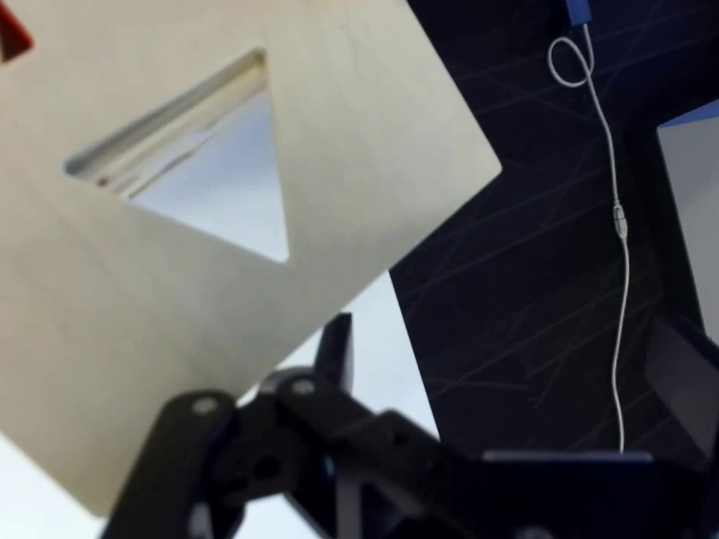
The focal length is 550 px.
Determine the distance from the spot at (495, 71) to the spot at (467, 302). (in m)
0.493 m
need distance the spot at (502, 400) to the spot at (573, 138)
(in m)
0.621 m
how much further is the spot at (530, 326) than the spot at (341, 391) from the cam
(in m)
1.099 m
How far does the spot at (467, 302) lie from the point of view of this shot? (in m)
1.147 m
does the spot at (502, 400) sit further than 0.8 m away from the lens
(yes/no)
yes
